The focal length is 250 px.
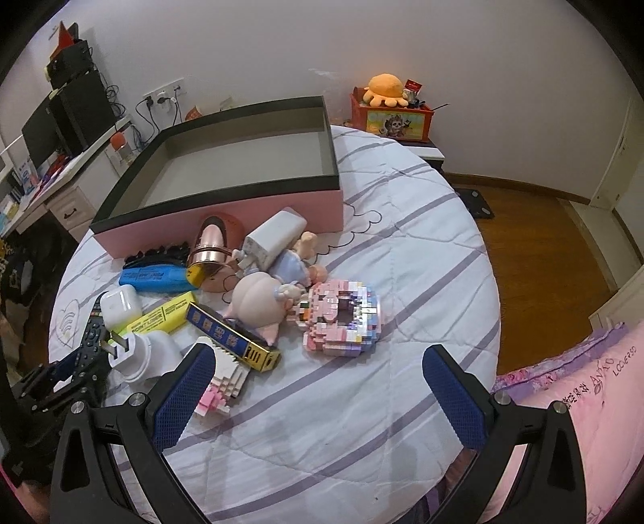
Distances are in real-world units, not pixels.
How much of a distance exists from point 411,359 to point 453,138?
1.427 meters

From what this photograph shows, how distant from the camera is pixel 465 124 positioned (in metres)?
0.994

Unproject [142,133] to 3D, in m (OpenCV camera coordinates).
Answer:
(-0.930, -0.760, 0.914)

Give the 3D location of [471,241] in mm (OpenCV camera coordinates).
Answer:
(149, -34, 206)

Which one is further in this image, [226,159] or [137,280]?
[226,159]

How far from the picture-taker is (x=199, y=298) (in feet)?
0.641

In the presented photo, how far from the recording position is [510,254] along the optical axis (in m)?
1.038

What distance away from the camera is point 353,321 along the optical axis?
0.154 m

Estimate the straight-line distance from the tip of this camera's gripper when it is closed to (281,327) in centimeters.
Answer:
5.3

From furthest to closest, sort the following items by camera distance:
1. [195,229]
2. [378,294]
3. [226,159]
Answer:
1. [226,159]
2. [195,229]
3. [378,294]

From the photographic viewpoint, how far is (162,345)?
0.146 metres

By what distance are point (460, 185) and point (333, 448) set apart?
166.3cm

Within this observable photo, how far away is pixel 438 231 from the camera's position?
0.212 meters

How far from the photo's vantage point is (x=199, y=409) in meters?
0.120

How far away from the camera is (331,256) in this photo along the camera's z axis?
8.12 inches

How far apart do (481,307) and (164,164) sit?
473 millimetres

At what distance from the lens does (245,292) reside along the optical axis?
0.157 metres

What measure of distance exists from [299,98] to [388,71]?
0.892m

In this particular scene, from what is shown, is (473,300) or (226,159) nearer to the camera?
(473,300)

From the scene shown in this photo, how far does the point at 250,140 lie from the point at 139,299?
0.285 meters

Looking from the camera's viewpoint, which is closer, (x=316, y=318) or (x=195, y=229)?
(x=316, y=318)

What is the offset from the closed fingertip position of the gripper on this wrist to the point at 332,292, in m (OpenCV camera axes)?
(0.009, -0.026, 0.034)

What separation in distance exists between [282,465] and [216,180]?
308 millimetres

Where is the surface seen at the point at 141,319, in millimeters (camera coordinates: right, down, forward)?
(-151, 37, 173)

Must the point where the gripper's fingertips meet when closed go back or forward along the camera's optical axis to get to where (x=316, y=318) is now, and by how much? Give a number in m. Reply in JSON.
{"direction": "forward", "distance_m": 0.026}

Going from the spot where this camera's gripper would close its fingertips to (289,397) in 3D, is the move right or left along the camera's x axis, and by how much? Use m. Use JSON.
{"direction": "left", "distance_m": 0.019}

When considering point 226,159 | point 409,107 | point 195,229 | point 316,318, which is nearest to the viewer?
point 316,318
